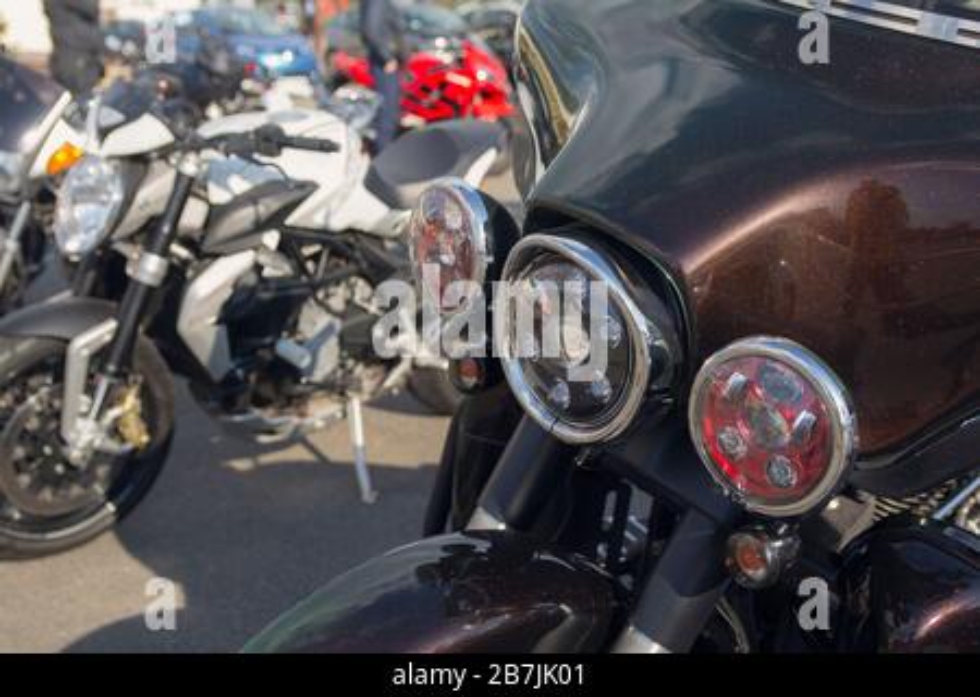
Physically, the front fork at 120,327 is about 0.68 m in length.
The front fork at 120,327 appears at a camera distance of 3.52 m.
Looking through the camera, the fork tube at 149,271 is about 3.52 m away.
